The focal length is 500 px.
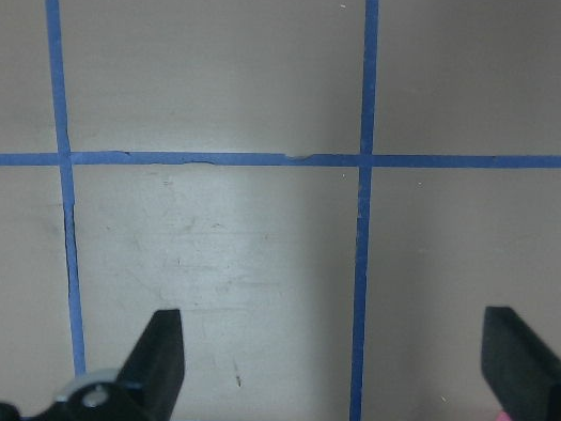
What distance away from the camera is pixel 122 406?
98 mm

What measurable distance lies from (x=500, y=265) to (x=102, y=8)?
0.37 m

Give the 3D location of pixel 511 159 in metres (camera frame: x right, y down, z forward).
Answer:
(0.181, -0.040, 0.386)

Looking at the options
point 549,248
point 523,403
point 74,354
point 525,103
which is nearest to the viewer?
point 523,403

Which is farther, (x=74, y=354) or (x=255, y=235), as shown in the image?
(x=74, y=354)

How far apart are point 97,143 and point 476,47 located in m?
0.30

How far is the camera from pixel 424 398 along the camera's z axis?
433 millimetres

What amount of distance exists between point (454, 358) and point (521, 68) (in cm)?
24.2

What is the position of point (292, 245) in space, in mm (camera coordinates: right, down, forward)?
(10, 28, 407)

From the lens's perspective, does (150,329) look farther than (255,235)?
No

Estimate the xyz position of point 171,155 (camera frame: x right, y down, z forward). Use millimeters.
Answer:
(-85, -43, 394)

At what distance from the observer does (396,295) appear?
1.357 feet

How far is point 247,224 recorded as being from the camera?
1.329 ft

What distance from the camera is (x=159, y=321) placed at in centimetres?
13.5

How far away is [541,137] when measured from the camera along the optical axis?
1.251ft

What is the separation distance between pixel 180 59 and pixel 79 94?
0.08 meters

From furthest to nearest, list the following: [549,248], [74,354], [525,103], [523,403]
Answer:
[74,354], [549,248], [525,103], [523,403]

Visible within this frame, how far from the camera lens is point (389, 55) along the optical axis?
37.2cm

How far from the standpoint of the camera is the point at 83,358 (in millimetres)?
436

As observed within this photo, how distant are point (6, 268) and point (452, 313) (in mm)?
371

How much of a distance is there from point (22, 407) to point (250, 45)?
0.37 m

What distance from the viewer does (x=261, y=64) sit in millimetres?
377

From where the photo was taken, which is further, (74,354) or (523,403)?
(74,354)
